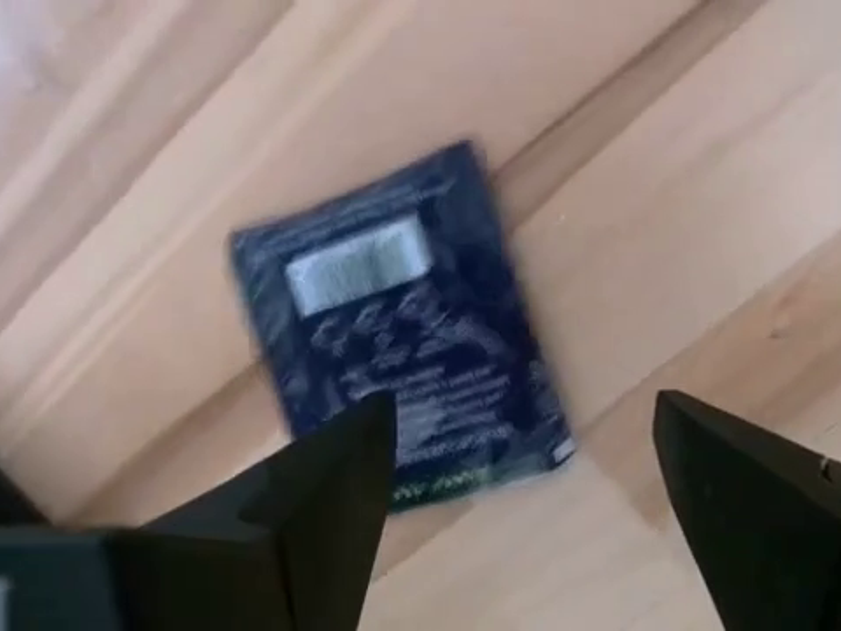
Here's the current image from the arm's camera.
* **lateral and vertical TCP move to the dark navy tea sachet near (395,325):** Left by 29 mm; up by 11 mm.
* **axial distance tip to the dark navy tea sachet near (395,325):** 22 mm.
